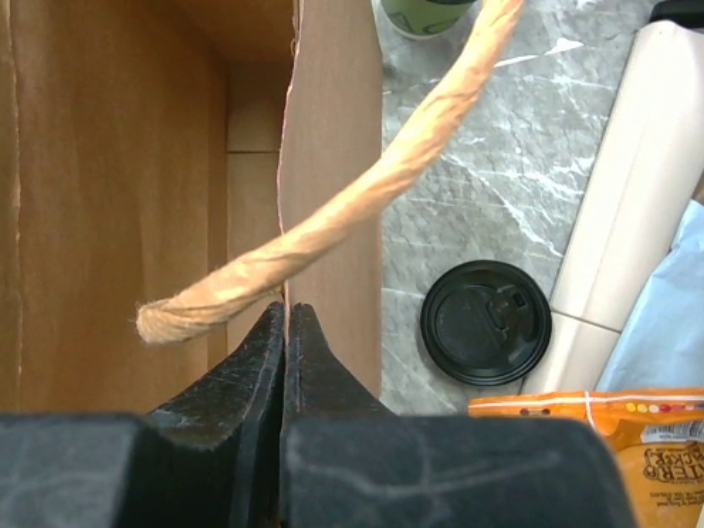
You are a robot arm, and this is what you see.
gripper opening for the black lid at column 487, row 314 ... 9.3 centimeters
the twisted paper handle at column 209, row 303 vs the orange packet at column 663, row 435 closest ... The twisted paper handle
the black lid at column 487, row 314 observed depth ... 41.7 centimeters
